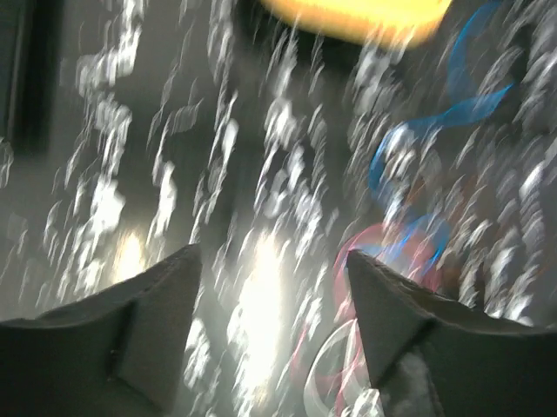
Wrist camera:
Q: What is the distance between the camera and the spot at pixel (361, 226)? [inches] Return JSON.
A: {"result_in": 14.6}
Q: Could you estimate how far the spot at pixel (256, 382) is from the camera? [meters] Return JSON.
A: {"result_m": 0.343}
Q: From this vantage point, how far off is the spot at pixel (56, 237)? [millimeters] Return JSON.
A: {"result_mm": 305}
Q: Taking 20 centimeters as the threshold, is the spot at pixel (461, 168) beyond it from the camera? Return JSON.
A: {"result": true}
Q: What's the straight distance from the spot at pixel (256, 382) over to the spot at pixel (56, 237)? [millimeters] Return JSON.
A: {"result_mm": 237}
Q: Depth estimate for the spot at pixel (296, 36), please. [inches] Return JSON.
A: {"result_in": 14.1}
